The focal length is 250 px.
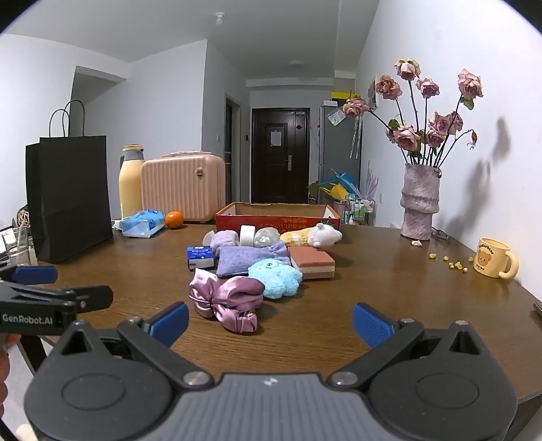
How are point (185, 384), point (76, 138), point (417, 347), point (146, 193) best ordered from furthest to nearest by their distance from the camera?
point (146, 193), point (76, 138), point (417, 347), point (185, 384)

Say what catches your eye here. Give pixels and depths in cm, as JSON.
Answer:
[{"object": "lilac cloth pouch", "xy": [247, 260], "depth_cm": 46.9}, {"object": "turquoise plush", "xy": [276, 276], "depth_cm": 39.6}, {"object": "red cardboard box", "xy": [278, 221], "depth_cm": 65.1}, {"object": "layered sponge", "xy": [313, 263], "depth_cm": 44.4}, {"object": "lilac rolled towel", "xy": [224, 239], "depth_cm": 54.3}, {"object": "blue tissue pack", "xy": [200, 257], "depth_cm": 48.8}]

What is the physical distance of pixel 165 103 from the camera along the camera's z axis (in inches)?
109.26

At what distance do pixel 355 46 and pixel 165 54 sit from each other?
2.56 metres

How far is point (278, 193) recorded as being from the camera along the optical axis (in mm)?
5203

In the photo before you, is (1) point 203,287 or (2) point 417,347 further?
(1) point 203,287

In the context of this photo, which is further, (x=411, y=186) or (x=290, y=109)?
(x=290, y=109)

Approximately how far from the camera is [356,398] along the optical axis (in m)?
0.05

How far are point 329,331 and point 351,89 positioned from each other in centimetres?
409.3

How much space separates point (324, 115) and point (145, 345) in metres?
3.45

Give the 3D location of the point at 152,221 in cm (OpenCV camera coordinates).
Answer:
(-35.9, -7.1, 70.1)

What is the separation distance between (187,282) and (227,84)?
399.0cm

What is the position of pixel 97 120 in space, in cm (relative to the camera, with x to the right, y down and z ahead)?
(-281.2, -201.1, 298.6)

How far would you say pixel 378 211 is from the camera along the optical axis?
2.10 metres

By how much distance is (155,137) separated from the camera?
293.9 centimetres

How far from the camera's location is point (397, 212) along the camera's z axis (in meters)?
1.57

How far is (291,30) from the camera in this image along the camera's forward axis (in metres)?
2.27

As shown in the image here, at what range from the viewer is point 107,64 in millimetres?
2274
